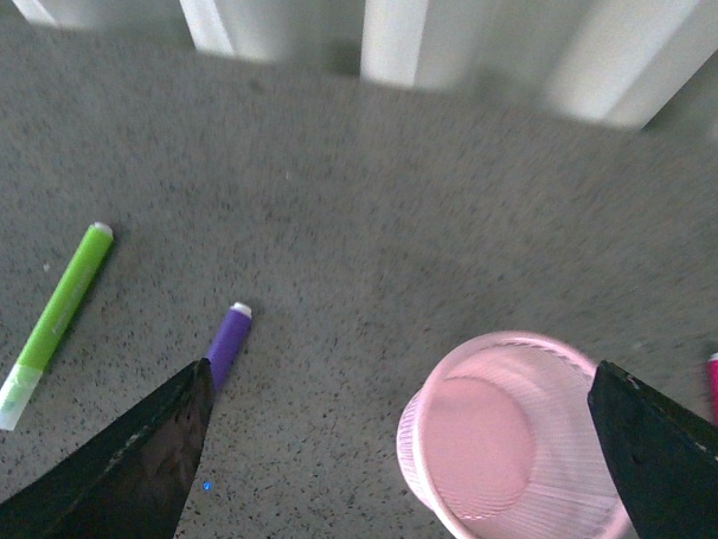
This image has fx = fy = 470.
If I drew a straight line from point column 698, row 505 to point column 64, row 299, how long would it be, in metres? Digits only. 0.324
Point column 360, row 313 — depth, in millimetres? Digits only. 315
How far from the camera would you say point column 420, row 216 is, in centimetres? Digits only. 35.2
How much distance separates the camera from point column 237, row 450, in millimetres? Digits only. 273
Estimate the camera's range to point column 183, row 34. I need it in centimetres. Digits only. 40.7
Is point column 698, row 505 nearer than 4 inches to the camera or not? Yes.
